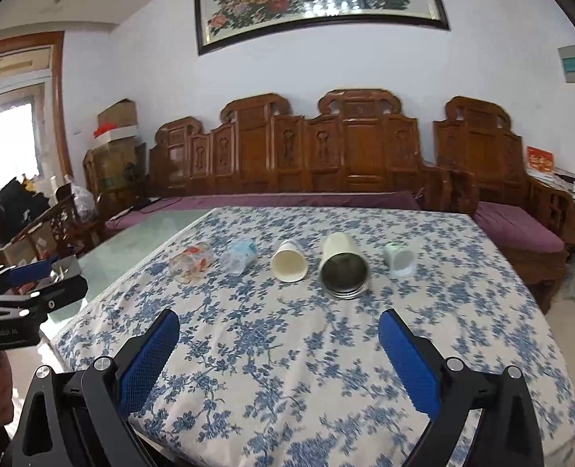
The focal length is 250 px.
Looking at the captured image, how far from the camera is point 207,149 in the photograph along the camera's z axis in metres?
1.701

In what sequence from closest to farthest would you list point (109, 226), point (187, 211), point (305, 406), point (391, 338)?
point (391, 338) → point (305, 406) → point (187, 211) → point (109, 226)

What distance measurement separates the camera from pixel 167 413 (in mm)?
222

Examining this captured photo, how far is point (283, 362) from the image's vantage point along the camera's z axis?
1.000 ft

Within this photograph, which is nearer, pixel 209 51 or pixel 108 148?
pixel 209 51

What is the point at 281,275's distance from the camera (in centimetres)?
48.1

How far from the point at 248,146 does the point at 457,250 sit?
1.436 m

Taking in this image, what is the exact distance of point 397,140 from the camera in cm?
128.6

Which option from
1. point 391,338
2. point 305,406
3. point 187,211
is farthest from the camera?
point 187,211

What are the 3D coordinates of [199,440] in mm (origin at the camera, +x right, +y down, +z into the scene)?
(-99, 237, 193)

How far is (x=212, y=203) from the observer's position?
1.507m

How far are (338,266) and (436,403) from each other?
0.389 m

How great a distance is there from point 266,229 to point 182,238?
278 mm

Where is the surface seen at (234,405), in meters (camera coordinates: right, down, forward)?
(-0.064, 0.211, 0.242)

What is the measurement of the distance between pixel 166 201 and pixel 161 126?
2.306ft

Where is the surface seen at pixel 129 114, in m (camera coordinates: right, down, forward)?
(-1.461, -1.141, 1.747)

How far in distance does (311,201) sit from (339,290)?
3.007 ft

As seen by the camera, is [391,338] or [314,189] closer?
[391,338]

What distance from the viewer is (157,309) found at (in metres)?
0.423

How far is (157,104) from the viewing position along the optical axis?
1.744 meters

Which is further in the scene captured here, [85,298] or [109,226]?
[109,226]

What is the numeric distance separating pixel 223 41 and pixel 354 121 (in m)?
1.141

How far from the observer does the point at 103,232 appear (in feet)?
4.960
